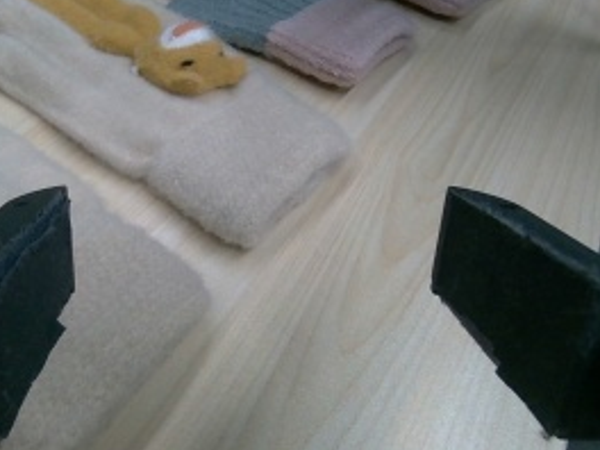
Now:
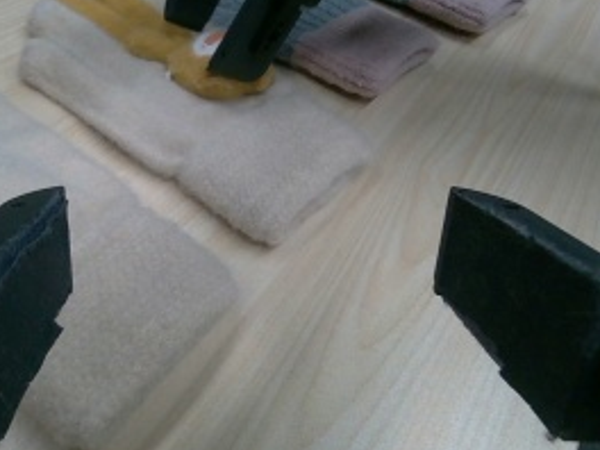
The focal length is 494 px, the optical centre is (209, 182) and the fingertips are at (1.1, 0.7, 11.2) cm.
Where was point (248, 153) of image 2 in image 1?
[220, 151]
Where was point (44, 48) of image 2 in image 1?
[4, 45]
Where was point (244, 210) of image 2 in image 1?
[216, 212]
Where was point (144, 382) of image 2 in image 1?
[108, 406]
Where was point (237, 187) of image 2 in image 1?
[208, 187]
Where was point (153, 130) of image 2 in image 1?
[119, 129]
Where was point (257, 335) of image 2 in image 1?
[232, 345]
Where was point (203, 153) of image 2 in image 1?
[172, 152]
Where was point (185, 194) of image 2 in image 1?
[155, 196]
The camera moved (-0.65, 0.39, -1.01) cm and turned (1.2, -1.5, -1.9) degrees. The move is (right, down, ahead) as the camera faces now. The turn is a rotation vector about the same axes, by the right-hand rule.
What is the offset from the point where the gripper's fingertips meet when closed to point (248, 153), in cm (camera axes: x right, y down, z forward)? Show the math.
Match in image 1: (220, 151)
Lens distortion: small
With the camera's turn undone = (220, 151) rotated by (-1.2, 1.5, 1.9) degrees = (234, 162)
Disparity in x = 234 - 248 = -14 px
Pixels from centre = 234 - 209 = 25 px
Depth = (focal length × move right - pixels from centre × move ahead) / disparity = (494 × (-0.65) - 25 × (-1.01)) / (-14) = (-321.1 - (-25.25)) / (-14) = -295.85 / (-14) = 21.1 cm
Right of the camera = (x - centre x) × depth / focal length = (248 - 209) × 21.1 / 494 = 1.7 cm
Down from the camera = (y - centre y) × depth / focal length = (153 - 182) × 21.1 / 494 = -1.2 cm
From the fingertips = (right, down, depth) - fingertips = (1.7, -1.2, 21.1) - (1.1, 0.7, 11.2) = (0.6, -1.9, 9.9) cm
If I closed now, would that point be between the fingertips? no
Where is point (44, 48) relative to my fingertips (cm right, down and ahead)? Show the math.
Match in image 1: (4, 45)
Lens distortion: small
With the camera's turn undone = (4, 45) rotated by (-1.2, 1.5, 1.9) degrees = (24, 51)
Disparity in x = 24 - 44 = -20 px
Pixels from centre = 24 - 209 = -185 px
Depth = (focal length × move right - pixels from centre × move ahead) / disparity = (494 × (-0.65) - (-185) × (-1.01)) / (-20) = (-321.1 - 186.85) / (-20) = -507.95 / (-20) = 25.4 cm
Right of the camera = (x - centre x) × depth / focal length = (44 - 209) × 25.4 / 494 = -8.5 cm
Down from the camera = (y - centre y) × depth / focal length = (48 - 182) × 25.4 / 494 = -6.9 cm
From the fingertips = (right, down, depth) - fingertips = (-8.5, -6.9, 25.4) - (1.1, 0.7, 11.2) = (-9.6, -7.6, 14.2) cm
If I closed now, would that point be between the fingertips? no
